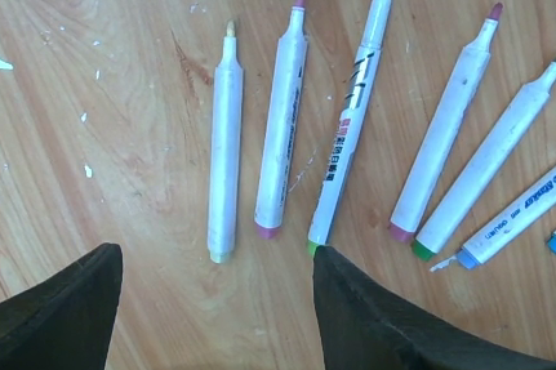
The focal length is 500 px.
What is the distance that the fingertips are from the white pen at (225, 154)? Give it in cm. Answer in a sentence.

The white pen at (225, 154) sits 9.0 cm from the gripper's fingertips.

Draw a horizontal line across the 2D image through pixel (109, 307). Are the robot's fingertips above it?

Yes.

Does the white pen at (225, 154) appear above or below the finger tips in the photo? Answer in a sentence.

The white pen at (225, 154) appears above the finger tips in the photo.

